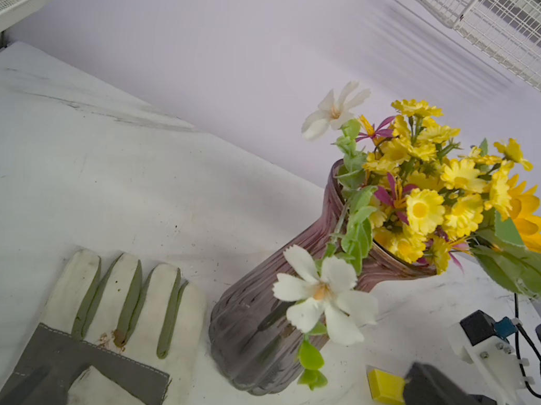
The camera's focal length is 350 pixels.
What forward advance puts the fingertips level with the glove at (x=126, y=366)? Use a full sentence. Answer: The approach-axis offset between the TCP and the glove at (x=126, y=366) is 14.4 cm.
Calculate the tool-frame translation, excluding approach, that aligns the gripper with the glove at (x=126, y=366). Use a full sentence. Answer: To center the glove at (x=126, y=366) on the tool axis, the gripper moves 9.8 cm to the left and 18.0 cm down.
